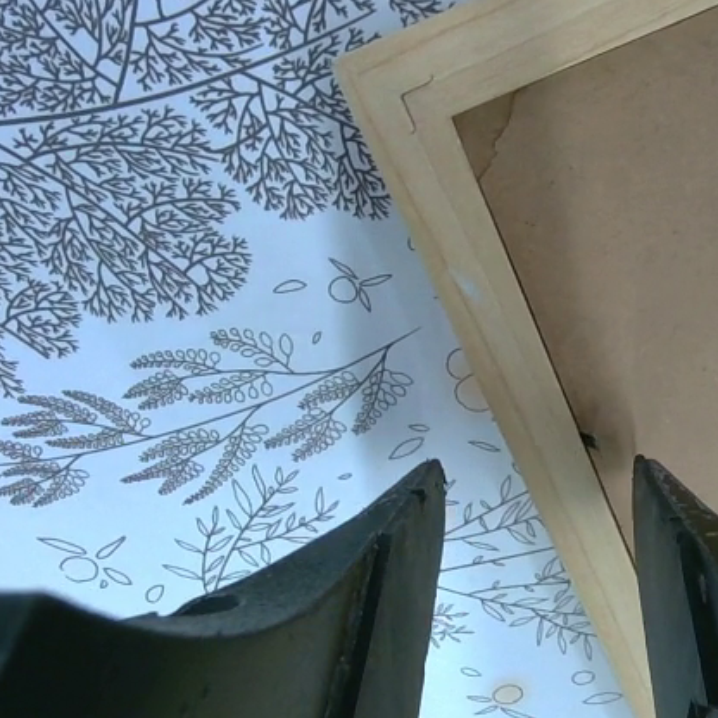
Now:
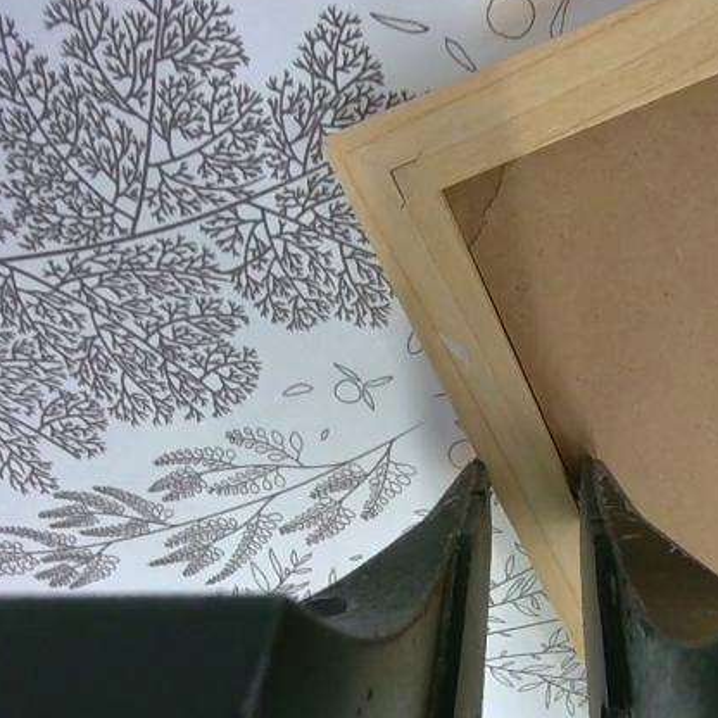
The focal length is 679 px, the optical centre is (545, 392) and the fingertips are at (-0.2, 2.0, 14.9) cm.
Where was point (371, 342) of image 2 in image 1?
[370, 235]
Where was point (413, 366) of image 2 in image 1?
[413, 264]
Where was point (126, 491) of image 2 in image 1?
[99, 396]
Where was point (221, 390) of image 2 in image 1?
[207, 285]
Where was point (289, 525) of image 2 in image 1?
[275, 439]
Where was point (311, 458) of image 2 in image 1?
[301, 363]
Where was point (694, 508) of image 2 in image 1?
[700, 454]
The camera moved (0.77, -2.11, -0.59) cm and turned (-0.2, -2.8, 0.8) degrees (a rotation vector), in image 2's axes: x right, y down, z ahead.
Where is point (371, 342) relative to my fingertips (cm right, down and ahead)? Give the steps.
Match in image 1: (370, 235)
Lens distortion: small
With the camera's turn undone = (370, 235) rotated by (0.2, 2.8, -0.8) degrees = (403, 237)
Disparity in y = 237 - 342 = -105 px
Pixels from centre = 237 - 392 = -155 px
Depth = (focal length × move down - pixels from centre × move ahead) / disparity = (679 × (-2.11) - (-155) × (-0.59)) / (-105) = (-1432.69 - 91.45) / (-105) = -1524.14 / (-105) = 14.5 cm
Right of the camera = (x - centre x) × depth / focal length = (371 - 545) × 14.5 / 679 = -3.7 cm
Down from the camera = (y - centre y) × depth / focal length = (342 - 392) × 14.5 / 679 = -1.1 cm
From the fingertips = (right, down, depth) - fingertips = (-3.7, -1.1, 14.5) - (-0.2, 2.0, 14.9) = (-3.5, -3.1, -0.4) cm
Between the fingers? no
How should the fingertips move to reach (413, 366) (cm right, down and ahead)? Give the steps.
Match in image 1: (413, 264)
Lens distortion: small
With the camera's turn undone = (413, 264) rotated by (0.2, 2.8, -0.8) degrees = (445, 264)
Disparity in y = 264 - 366 = -102 px
Pixels from centre = 264 - 392 = -128 px
Depth = (focal length × move down - pixels from centre × move ahead) / disparity = (679 × (-2.11) - (-128) × (-0.59)) / (-102) = (-1432.69 - 75.52) / (-102) = -1508.21 / (-102) = 14.8 cm
Right of the camera = (x - centre x) × depth / focal length = (413 - 545) × 14.8 / 679 = -2.9 cm
Down from the camera = (y - centre y) × depth / focal length = (366 - 392) × 14.8 / 679 = -0.6 cm
From the fingertips = (right, down, depth) - fingertips = (-2.9, -0.6, 14.8) - (-0.2, 2.0, 14.9) = (-2.7, -2.6, -0.1) cm
Between the fingers? no
